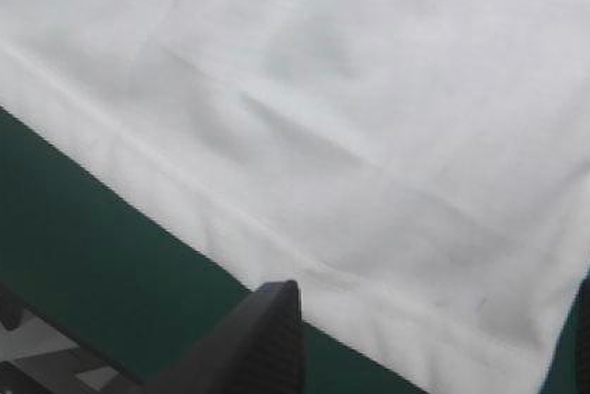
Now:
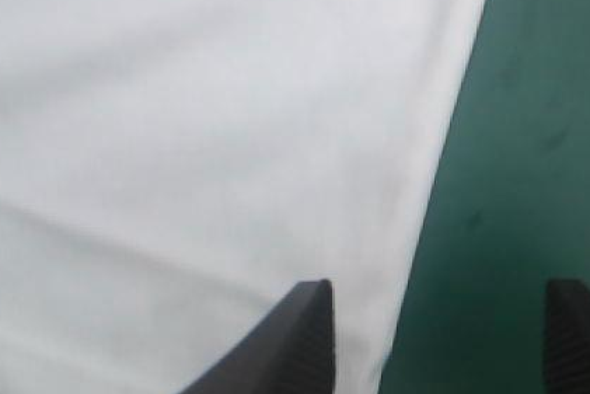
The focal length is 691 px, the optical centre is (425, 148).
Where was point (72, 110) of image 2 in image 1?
out of view
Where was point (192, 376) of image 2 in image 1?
[467, 189]
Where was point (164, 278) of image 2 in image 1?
[453, 83]
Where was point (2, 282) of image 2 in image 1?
[291, 63]
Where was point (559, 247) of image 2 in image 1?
out of view
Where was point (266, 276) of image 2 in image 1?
[563, 100]
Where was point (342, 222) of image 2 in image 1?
out of view
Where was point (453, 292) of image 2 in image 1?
out of view
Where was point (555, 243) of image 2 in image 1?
out of view
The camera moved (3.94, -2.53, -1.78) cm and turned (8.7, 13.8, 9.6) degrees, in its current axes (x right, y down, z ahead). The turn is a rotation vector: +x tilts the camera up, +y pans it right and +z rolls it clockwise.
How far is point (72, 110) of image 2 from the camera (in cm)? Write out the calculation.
Same point in image 1: out of view, so can't triangulate
Depth by eye ~ 22.2 cm
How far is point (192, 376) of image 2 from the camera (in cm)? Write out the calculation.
Same point in image 1: (467, 189)
Lens distortion: small
Without the rotation = (467, 189) rotated by (-8.7, -13.8, -9.6) degrees = (314, 304)
Shift in x = 314 - 192 = 122 px
Pixels from centre = 314 - 425 = -111 px
Depth = (focal length * move right - pixels from centre * move ahead) / shift = (691 * 3.94 - (-111) * (-1.78)) / 122 = (2722.54 - 197.58) / 122 = 2524.96 / 122 = 20.7 cm
